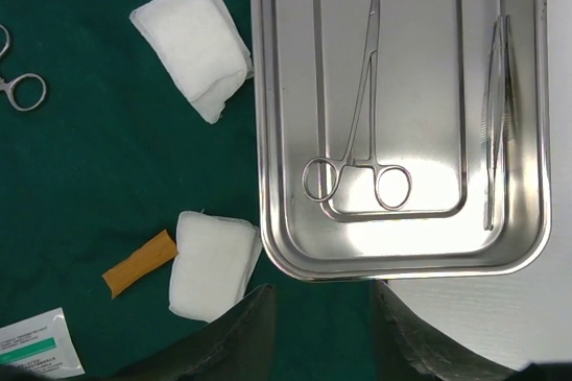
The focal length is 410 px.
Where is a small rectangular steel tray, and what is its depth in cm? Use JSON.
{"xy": [446, 102], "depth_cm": 25.9}
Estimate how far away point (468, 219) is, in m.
0.263
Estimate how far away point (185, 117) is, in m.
0.273
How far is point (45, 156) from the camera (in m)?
0.282
